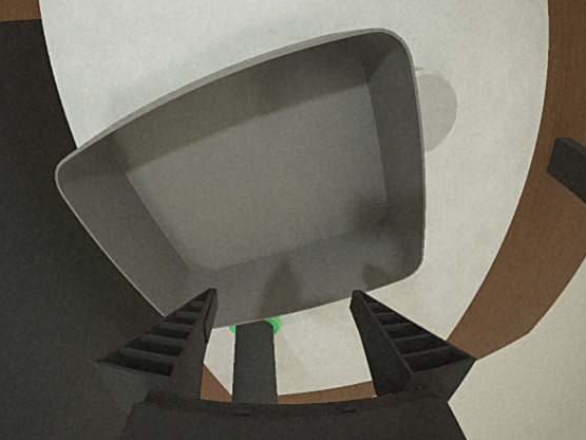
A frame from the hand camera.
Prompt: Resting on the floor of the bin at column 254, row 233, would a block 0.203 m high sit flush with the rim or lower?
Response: No

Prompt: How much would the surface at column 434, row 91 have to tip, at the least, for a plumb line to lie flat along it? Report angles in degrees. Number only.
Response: 90

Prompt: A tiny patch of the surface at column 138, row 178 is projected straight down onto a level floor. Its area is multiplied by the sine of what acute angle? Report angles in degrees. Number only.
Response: 90

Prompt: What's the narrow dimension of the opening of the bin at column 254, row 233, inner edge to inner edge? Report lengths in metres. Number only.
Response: 0.235

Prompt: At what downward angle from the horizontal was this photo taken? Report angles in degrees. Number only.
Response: 53

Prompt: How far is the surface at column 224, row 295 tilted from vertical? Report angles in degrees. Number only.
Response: 0

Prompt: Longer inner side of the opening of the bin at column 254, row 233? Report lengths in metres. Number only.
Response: 0.285

